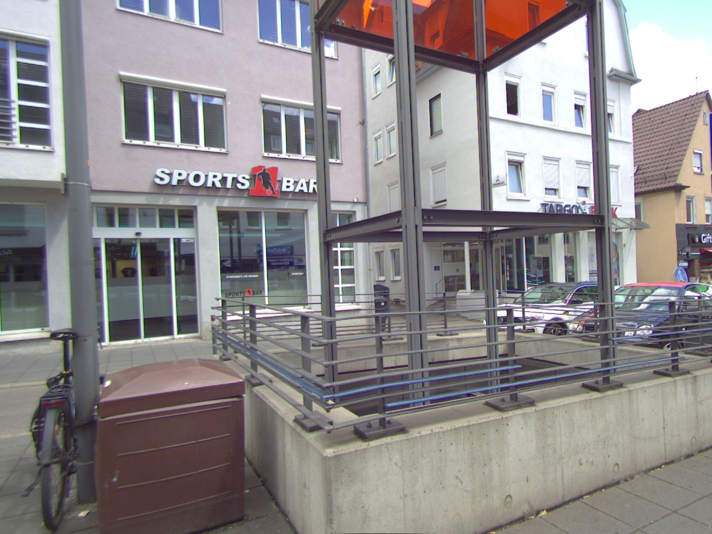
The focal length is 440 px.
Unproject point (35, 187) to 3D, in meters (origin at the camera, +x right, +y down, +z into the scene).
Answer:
(-6.90, -1.66, 9.95)

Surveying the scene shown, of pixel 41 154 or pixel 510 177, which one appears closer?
pixel 41 154

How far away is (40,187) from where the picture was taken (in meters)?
9.96

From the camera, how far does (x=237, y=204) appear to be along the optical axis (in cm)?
1183

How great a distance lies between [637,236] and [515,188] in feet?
37.3

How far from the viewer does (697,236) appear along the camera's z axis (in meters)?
22.7

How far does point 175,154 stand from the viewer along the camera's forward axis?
11175mm

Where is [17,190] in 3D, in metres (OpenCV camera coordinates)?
(-7.17, -1.55, 9.78)

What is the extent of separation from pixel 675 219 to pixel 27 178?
26.6 meters

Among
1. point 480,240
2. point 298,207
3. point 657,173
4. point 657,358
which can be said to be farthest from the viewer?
point 657,173

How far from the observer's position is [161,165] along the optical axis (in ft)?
35.9

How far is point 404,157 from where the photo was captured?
3255 mm

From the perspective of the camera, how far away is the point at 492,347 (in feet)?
20.8

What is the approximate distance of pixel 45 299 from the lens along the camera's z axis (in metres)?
10.1

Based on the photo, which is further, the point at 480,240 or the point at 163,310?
the point at 163,310

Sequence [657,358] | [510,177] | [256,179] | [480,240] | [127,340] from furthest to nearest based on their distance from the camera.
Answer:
[510,177], [256,179], [127,340], [480,240], [657,358]

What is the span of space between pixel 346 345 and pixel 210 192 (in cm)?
515

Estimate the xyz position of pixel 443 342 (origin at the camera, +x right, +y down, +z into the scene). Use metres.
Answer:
(1.22, 1.02, 6.06)

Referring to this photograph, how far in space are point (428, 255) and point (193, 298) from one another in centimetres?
1115

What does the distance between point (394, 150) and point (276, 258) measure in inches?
1094

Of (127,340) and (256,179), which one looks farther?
(256,179)

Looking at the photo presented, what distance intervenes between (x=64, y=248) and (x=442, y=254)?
18.3 metres

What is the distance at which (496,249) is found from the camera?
61.1 feet
